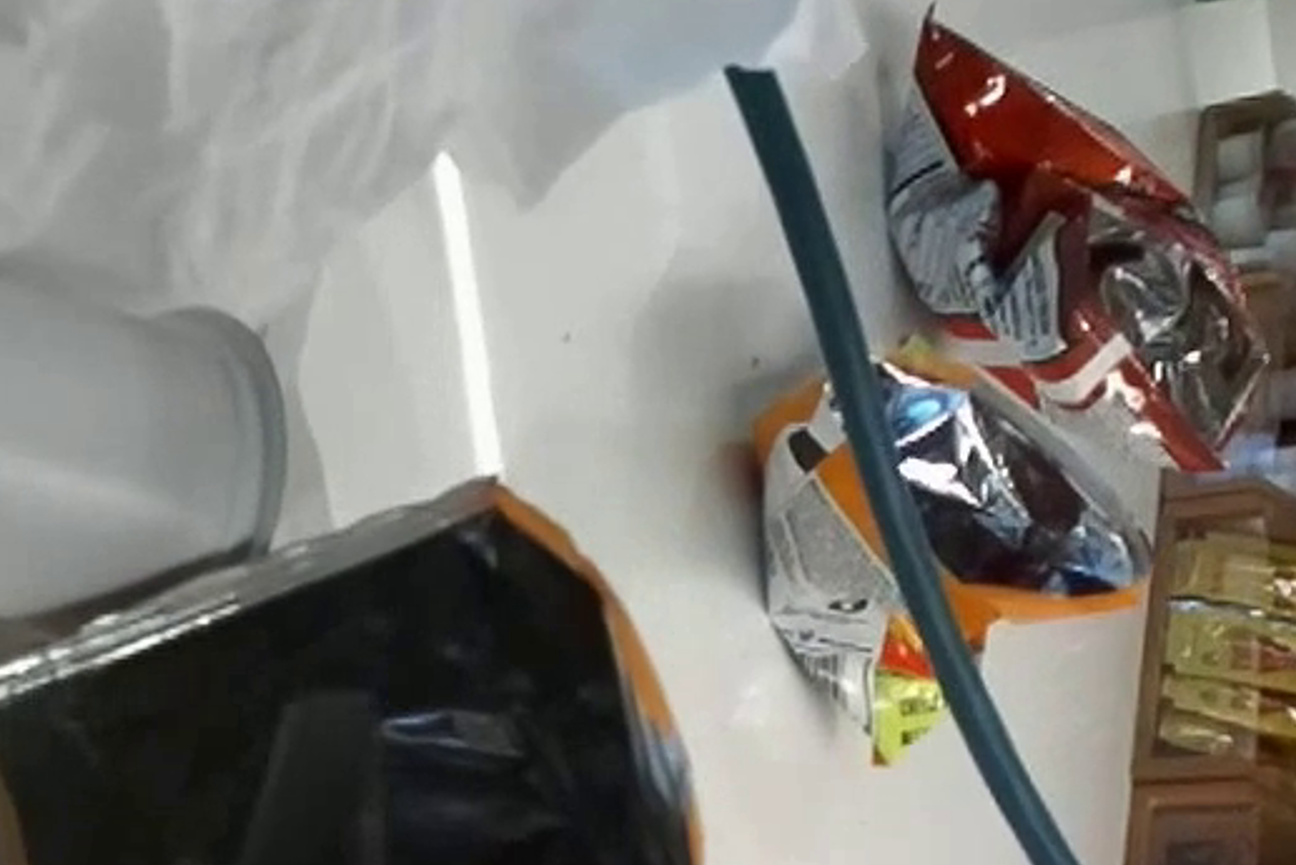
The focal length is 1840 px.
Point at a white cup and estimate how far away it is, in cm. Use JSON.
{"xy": [43, 440], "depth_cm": 21.3}
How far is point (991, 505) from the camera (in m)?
0.427
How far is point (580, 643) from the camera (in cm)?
21.9
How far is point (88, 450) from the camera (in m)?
0.218
